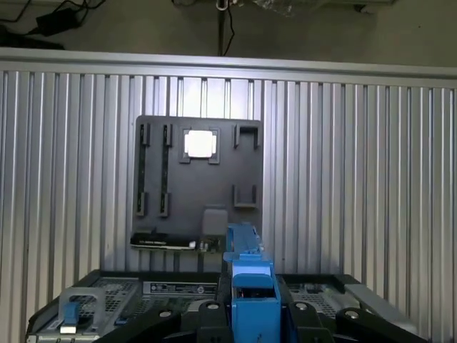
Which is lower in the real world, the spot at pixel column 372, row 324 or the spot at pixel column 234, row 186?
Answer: the spot at pixel column 234, row 186
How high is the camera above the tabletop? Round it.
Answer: 46 cm
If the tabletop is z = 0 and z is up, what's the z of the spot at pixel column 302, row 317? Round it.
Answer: 37 cm
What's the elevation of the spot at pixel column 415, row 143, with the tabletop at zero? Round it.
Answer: 0 cm
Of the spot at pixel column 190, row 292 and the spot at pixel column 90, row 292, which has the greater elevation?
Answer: the spot at pixel column 90, row 292
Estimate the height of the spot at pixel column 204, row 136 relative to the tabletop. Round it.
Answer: 2 cm
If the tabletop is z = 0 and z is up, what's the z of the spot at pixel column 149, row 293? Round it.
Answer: 2 cm
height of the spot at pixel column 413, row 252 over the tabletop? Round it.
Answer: 0 cm
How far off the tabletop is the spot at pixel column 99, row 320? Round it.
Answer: 14 cm
